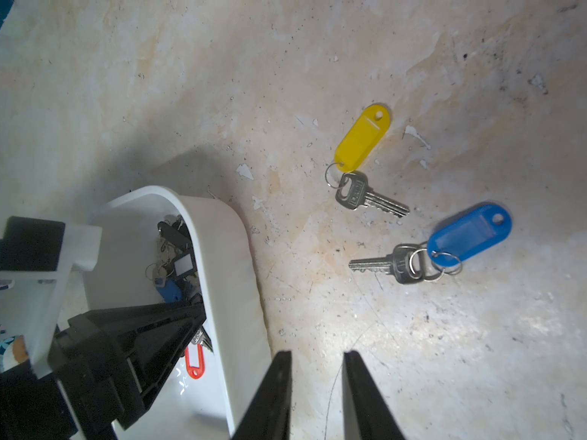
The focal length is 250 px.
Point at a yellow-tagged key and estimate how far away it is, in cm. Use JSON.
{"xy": [370, 128], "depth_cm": 17.3}
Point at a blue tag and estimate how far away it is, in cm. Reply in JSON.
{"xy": [473, 233], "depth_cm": 15.1}
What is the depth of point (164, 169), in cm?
27.3
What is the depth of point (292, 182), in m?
0.206
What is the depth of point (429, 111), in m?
0.160
